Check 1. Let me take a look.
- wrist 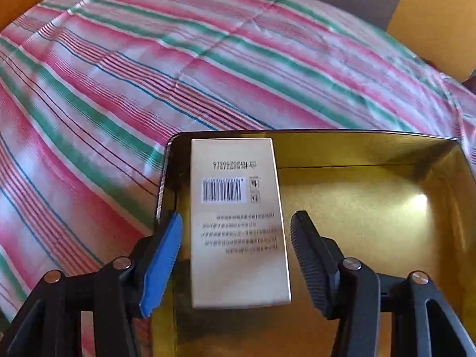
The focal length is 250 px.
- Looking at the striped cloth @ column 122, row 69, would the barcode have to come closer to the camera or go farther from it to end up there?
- Farther
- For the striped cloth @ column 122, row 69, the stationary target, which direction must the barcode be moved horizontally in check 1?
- Left
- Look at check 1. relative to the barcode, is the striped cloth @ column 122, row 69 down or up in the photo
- Up
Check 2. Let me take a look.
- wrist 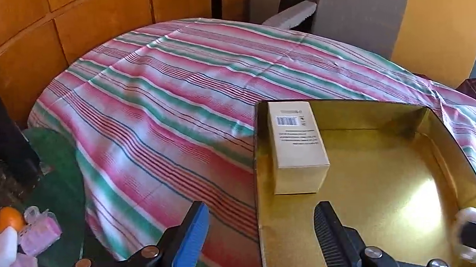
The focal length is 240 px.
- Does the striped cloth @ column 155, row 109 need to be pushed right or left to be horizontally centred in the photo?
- Right
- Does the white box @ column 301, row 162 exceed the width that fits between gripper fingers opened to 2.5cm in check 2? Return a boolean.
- True
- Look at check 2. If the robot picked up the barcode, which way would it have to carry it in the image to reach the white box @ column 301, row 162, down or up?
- Down
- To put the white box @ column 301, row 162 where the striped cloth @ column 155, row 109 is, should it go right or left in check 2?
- Left
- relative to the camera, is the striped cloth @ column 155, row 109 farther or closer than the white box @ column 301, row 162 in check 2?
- Farther
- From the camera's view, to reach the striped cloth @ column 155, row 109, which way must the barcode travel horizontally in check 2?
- Left
